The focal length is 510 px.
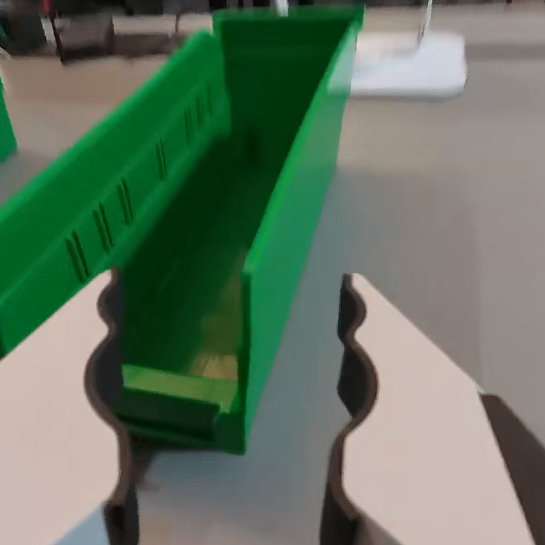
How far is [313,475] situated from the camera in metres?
0.206

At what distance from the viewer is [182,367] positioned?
0.823ft

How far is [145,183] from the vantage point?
10.76 inches

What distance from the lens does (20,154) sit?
0.456 metres

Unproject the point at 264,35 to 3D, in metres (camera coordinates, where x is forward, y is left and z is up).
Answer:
(0.367, 0.009, 0.158)

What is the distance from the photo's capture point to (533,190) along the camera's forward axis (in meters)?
0.367

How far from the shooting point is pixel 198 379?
18.7cm

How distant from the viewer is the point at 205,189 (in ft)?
1.159

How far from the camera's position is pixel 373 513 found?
6.8 centimetres

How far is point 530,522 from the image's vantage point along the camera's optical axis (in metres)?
0.068
